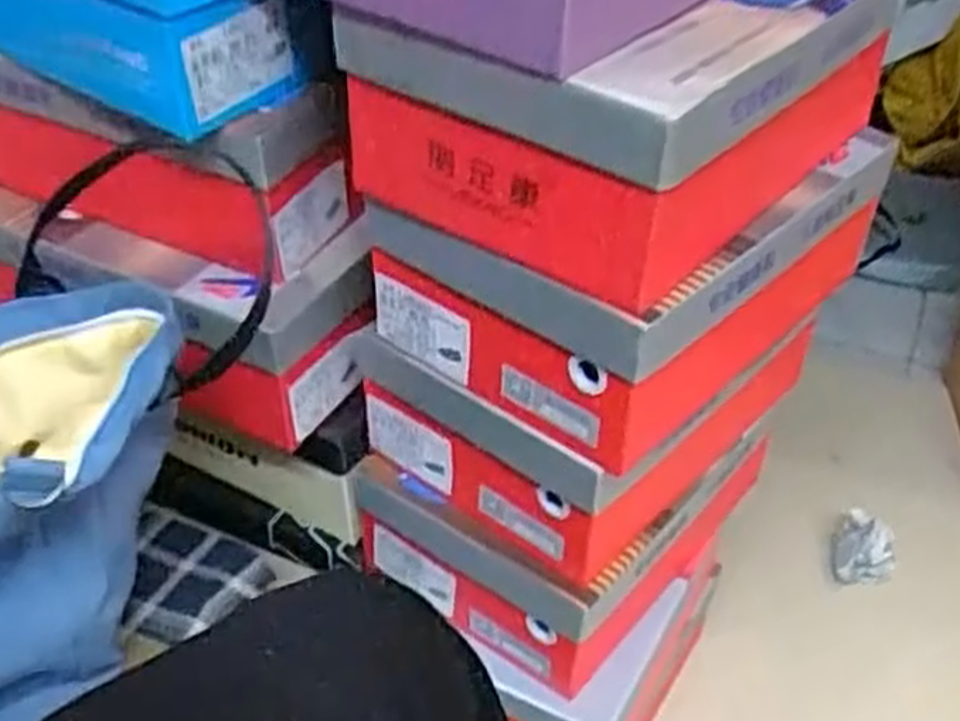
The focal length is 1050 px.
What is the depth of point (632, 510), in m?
0.713
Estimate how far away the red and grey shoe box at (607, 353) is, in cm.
68.5
